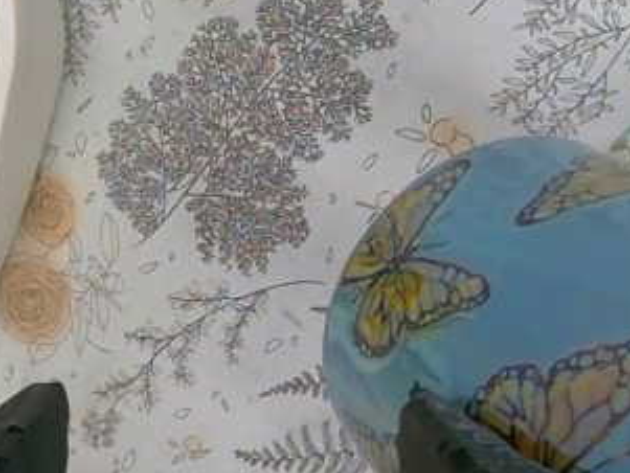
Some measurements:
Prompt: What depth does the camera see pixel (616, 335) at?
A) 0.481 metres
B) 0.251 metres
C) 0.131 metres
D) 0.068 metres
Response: C)

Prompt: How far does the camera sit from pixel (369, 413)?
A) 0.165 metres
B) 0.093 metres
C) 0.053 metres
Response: A)

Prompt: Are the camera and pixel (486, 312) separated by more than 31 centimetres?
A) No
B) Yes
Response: A)

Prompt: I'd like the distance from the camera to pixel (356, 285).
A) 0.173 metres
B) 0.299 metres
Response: A)

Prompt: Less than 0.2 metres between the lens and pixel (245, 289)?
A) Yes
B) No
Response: B)

